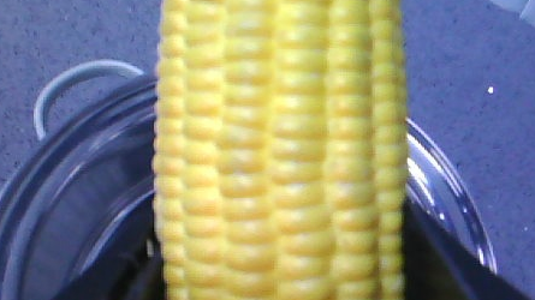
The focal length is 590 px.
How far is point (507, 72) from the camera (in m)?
0.535
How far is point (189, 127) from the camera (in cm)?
9.3
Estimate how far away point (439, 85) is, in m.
0.521
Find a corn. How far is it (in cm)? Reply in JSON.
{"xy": [280, 145], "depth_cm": 8.9}
